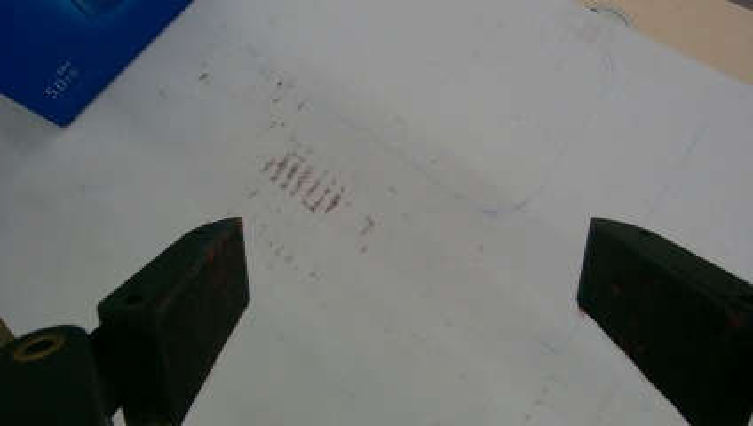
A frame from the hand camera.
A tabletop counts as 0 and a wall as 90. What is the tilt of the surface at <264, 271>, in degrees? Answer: about 0 deg
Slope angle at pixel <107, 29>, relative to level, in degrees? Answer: about 90 deg
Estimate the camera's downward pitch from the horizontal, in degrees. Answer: about 72 deg
